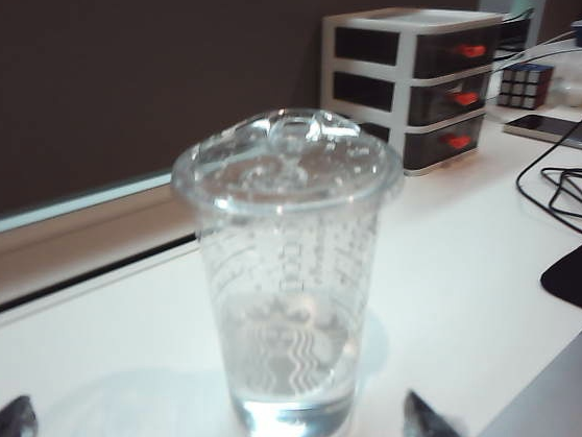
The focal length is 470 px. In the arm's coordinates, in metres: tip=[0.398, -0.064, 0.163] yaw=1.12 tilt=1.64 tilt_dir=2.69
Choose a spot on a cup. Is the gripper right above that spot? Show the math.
Cup: pixel (287, 189)
Spot straight below the gripper: below the image
Offset right in the image ≈ 0.018 m
Offset up in the image ≈ 0.093 m
Image right, in the arm's axes = (cos(yaw), sin(yaw)) = (cos(1.12), sin(1.12)) = (0.436, 0.900)
Image up, in the arm's axes = (-sin(yaw), cos(yaw)) = (-0.900, 0.436)
Move = offset right * image right + offset up * image up = 0.018 * (0.436, 0.900) + 0.093 * (-0.900, 0.436) = (-0.076, 0.057) m
Goal = tip + move = (0.398, -0.064) + (-0.076, 0.057) = (0.322, -0.007) m
Distance to move = sqrt((-0.076)^2 + 0.057^2) = 0.095 m
Lined up (within 0.02 m)? 0.095 >= 0.02, so no
